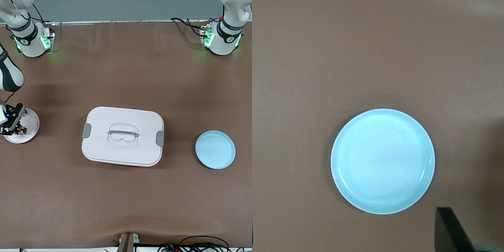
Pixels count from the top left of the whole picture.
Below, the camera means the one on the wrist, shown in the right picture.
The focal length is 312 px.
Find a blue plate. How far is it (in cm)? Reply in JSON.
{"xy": [384, 162], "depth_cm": 56.4}
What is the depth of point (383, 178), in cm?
56.2
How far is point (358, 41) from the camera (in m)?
0.579
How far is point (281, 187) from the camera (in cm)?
55.1
